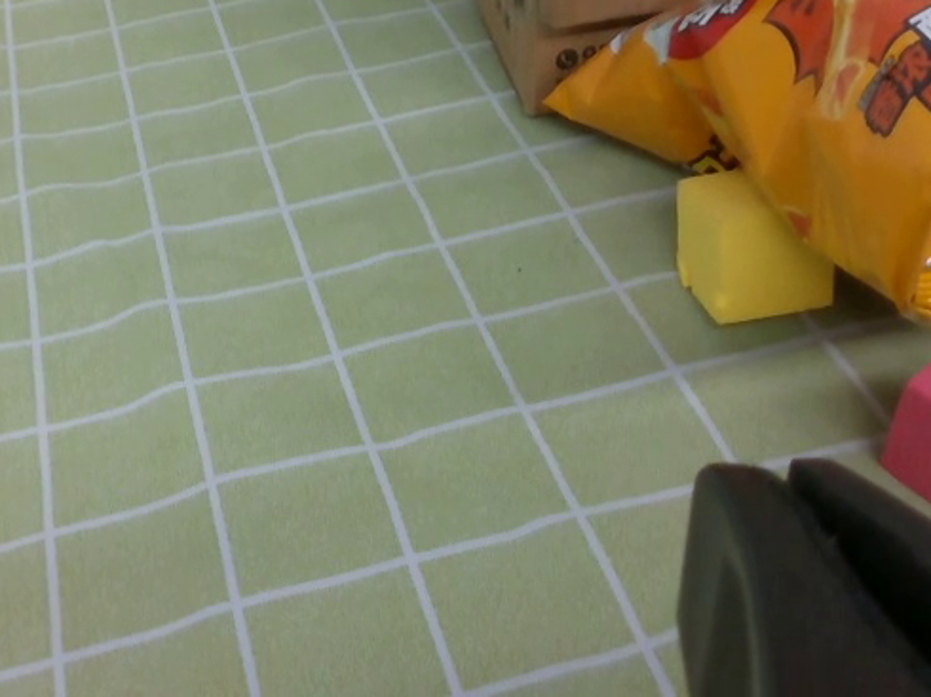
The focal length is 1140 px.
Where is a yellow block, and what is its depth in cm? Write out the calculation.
Location: (749, 247)
Opposite edges: (739, 172), (763, 318)
Apparent span = √((763 − 739)² + (318 − 172)²) = 148 px
Actual span ≈ 4.7 cm
Distance from the camera = focal length × actual span / apparent span = 1140 × 4.7 / 148 = 36.2 cm
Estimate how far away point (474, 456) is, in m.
0.342
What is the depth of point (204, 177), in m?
0.461
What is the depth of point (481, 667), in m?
0.294
